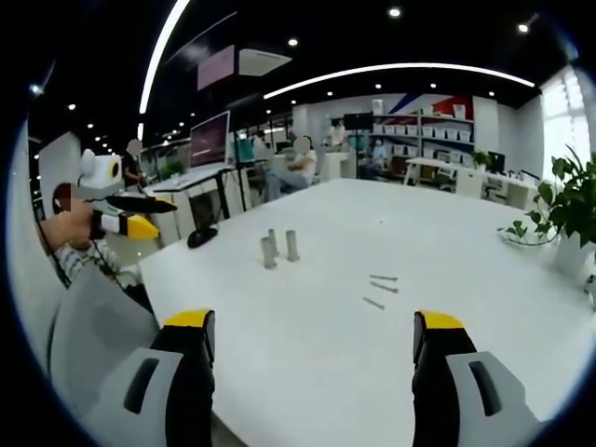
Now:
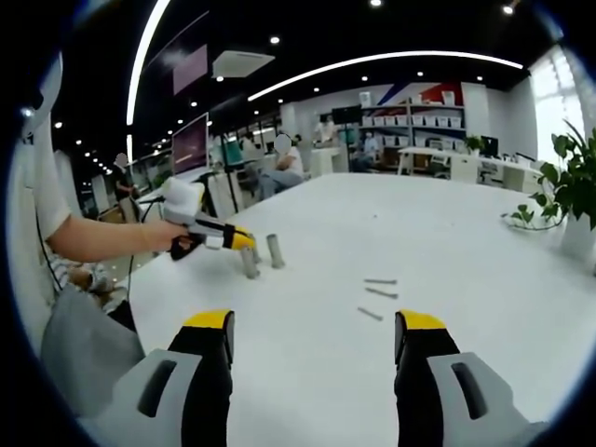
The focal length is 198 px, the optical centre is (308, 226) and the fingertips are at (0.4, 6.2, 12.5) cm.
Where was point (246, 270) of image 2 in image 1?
[264, 261]
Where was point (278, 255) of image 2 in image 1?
[294, 250]
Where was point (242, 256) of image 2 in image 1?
[262, 248]
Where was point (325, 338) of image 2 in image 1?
[335, 321]
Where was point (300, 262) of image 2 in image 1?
[312, 256]
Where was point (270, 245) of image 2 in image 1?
[288, 240]
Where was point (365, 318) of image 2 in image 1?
[369, 307]
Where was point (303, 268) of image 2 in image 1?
[315, 262]
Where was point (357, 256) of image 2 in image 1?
[364, 255]
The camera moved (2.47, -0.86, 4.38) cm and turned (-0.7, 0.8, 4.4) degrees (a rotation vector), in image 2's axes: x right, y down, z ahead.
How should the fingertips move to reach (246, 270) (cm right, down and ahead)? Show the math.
Match in image 1: (264, 261)
Lens distortion: too large to triangulate
Estimated depth ≈ 34.2 cm
Right of the camera ≈ -11.3 cm
Down from the camera ≈ 8.0 cm
From the fingertips = (right, down, depth) - fingertips = (-11.3, 8.0, 34.2) - (0.4, 6.2, 12.5) = (-11.7, 1.8, 21.7) cm
Between the fingers? no
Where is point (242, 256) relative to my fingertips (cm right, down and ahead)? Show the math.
Match in image 1: (262, 248)
Lens distortion: too large to triangulate
Estimated depth ≈ 32.8 cm
Right of the camera ≈ -11.4 cm
Down from the camera ≈ 5.2 cm
From the fingertips = (right, down, depth) - fingertips = (-11.4, 5.2, 32.8) - (0.4, 6.2, 12.5) = (-11.8, -1.0, 20.3) cm
Between the fingers? no
